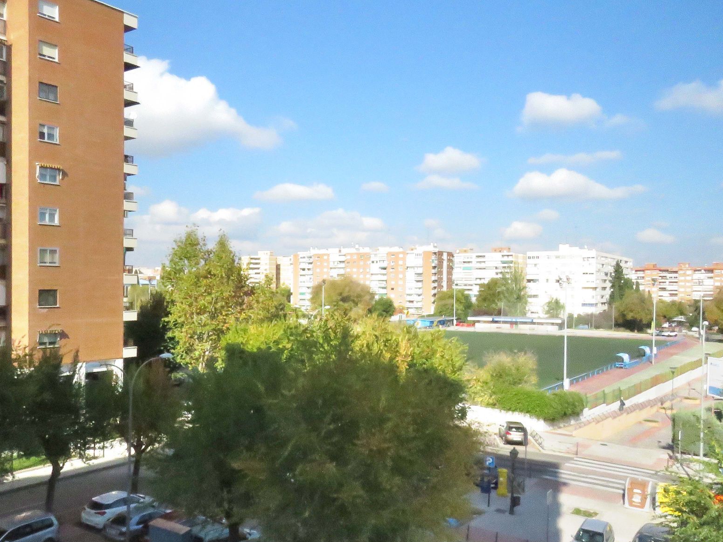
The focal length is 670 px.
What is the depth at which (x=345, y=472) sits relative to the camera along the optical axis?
450 inches

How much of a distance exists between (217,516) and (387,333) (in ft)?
38.9

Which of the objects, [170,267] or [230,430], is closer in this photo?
[230,430]

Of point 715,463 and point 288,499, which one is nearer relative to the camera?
point 715,463

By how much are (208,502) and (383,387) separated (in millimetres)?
5398

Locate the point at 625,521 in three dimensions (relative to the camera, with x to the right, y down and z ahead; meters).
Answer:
(9.04, 8.61, 22.77)

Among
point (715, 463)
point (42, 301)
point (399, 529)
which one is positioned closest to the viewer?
point (715, 463)

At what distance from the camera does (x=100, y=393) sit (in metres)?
21.6

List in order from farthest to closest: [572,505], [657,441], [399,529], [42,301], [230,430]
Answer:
[657,441]
[42,301]
[572,505]
[230,430]
[399,529]

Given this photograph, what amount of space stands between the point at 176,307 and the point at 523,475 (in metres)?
20.6

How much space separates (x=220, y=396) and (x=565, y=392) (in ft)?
95.0

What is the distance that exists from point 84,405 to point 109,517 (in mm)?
3852

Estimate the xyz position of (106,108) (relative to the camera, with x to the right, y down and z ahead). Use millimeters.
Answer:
(-13142, -8325, 34147)

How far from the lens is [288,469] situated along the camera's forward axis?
1228 centimetres

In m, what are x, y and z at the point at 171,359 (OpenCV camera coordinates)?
(-12.59, 5.85, 43.16)

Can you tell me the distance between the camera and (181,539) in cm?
1666

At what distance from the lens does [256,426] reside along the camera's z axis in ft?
48.1

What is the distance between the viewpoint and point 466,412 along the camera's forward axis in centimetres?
2046

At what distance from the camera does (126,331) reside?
44522 mm

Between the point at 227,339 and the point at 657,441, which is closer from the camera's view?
the point at 227,339

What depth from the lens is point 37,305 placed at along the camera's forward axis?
30855mm

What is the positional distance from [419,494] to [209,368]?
23.3ft

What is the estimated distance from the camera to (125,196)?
35936 millimetres
